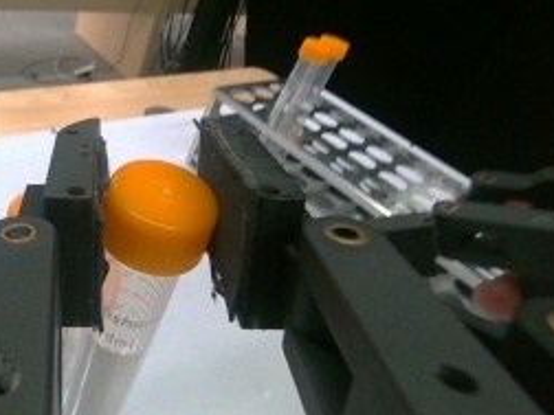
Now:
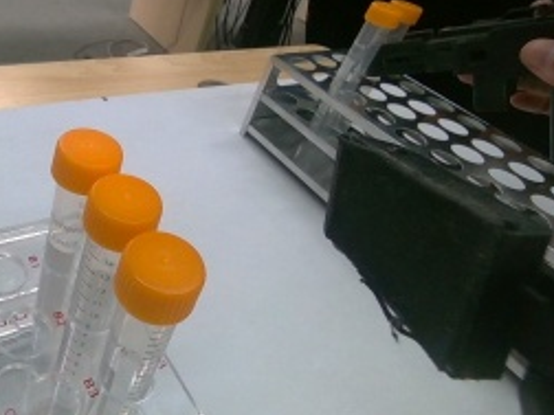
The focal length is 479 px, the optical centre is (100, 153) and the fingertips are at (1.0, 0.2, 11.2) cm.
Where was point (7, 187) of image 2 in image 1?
out of view
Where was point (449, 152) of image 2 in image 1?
[378, 180]
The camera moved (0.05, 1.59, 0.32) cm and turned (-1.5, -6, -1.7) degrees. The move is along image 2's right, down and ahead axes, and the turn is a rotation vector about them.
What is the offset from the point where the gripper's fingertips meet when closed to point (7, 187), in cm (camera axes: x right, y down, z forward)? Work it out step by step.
Match in image 1: out of view, so can't triangulate
Depth by eye ~ 30.0 cm
Right of the camera = (x - centre x) * depth / focal length = (7 - 100) * 30.0 / 479 = -5.8 cm
Down from the camera = (y - centre y) * depth / focal length = (187 - 153) * 30.0 / 479 = 2.1 cm
Offset = (right, down, depth) - fingertips = (-5.8, 2.1, 30.0) - (1.0, 0.2, 11.2) = (-6.8, 1.9, 18.8) cm
Between the fingers? no
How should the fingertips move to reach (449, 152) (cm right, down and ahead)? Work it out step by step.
Match in image 1: (378, 180)
Lens distortion: small
Without the rotation = (378, 180) rotated by (1.5, 6, 1.7) degrees = (448, 178)
Disparity in y = 178 - 152 = 26 px
Pixels from centre = 178 - 153 = 25 px
Depth = (focal length * move down - pixels from centre * move ahead) / disparity = (479 * 1.59 - 25 * 0.32) / 26 = (761.61 - 8) / 26 = 753.61 / 26 = 29.0 cm
Right of the camera ~ 21.4 cm
Down from the camera ~ -0.1 cm
Offset = (right, down, depth) - fingertips = (21.4, -0.1, 29.0) - (1.0, 0.2, 11.2) = (20.4, -0.3, 17.8) cm
Between the fingers? no
